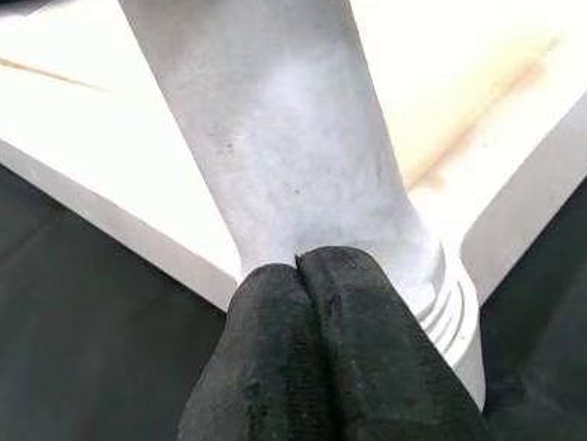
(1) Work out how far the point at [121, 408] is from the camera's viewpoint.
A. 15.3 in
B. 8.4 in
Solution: B
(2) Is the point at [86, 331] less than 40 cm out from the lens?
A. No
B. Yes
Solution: B
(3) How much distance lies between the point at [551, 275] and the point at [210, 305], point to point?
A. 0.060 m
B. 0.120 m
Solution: B
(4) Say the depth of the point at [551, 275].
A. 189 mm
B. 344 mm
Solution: A
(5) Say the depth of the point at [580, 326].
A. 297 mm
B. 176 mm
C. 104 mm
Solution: B
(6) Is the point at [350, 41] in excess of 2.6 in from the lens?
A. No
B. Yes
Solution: B
